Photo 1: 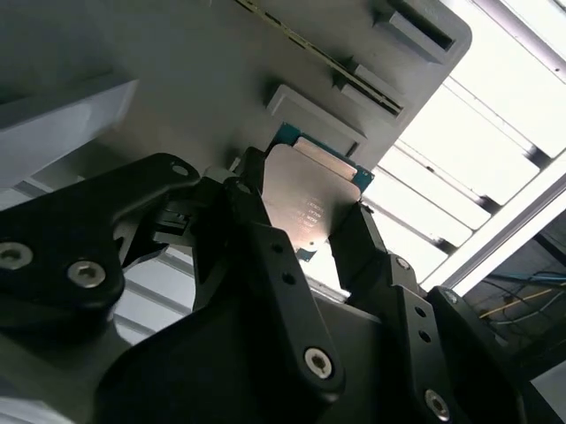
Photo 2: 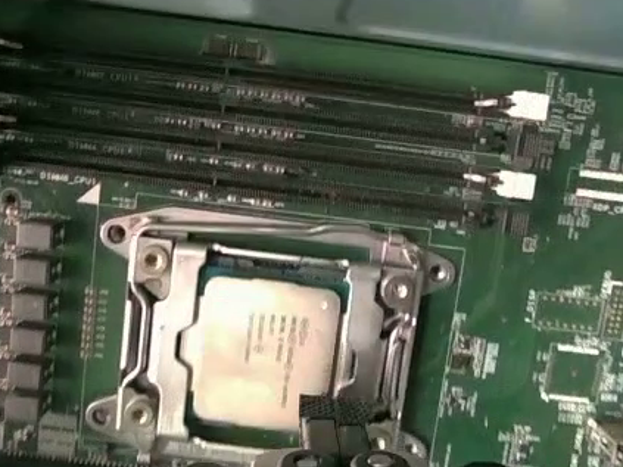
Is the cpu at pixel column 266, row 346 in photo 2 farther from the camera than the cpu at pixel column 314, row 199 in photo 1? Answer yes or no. yes
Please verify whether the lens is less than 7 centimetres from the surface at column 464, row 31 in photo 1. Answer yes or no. no
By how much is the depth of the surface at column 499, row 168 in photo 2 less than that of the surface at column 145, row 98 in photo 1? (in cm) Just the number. 3.7
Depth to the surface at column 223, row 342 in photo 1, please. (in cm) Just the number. 6.7
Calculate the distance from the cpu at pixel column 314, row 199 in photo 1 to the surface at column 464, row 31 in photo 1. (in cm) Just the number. 11.1
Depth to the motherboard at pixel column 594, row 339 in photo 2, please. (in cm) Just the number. 18.1
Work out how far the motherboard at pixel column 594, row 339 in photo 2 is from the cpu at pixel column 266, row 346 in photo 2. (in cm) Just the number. 10.0
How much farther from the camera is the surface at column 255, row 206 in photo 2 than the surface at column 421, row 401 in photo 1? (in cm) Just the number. 10.6
